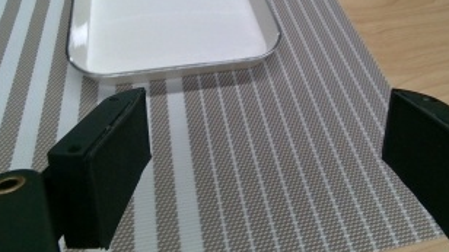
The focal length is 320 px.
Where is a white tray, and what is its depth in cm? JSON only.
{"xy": [174, 19], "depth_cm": 26.4}
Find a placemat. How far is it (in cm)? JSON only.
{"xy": [270, 187], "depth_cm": 18.2}
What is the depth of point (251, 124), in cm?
20.7
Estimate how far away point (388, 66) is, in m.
0.248
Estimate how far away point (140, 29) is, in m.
0.254
